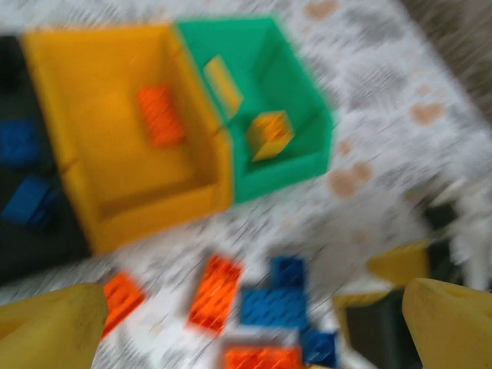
Question: What gripper opening do I need for the orange lego at (214, 299)?
Answer: 3.2 cm.

Question: Estimate depth: the yellow brick at (270, 134).
Answer: 31.5 cm.

Question: Whats the length of the orange lego at (214, 299)
Answer: 6.0 cm.

Question: How far is the orange lego at (214, 299) away from the yellow brick at (270, 134)?
Answer: 17.1 cm.

